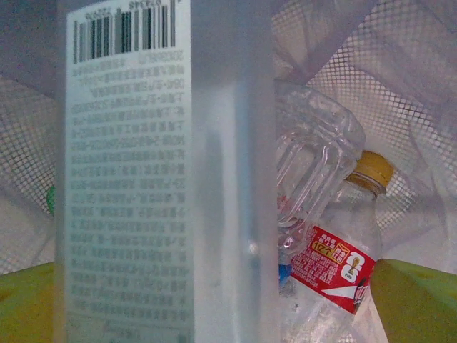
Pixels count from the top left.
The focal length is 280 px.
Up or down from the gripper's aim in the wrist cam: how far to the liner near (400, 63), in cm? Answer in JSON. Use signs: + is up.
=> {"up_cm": 5.9}
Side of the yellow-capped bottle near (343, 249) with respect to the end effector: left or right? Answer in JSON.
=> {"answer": "right"}
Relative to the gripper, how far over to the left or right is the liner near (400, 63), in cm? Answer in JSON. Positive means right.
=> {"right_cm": 7.6}
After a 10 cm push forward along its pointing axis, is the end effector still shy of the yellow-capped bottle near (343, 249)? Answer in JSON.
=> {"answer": false}
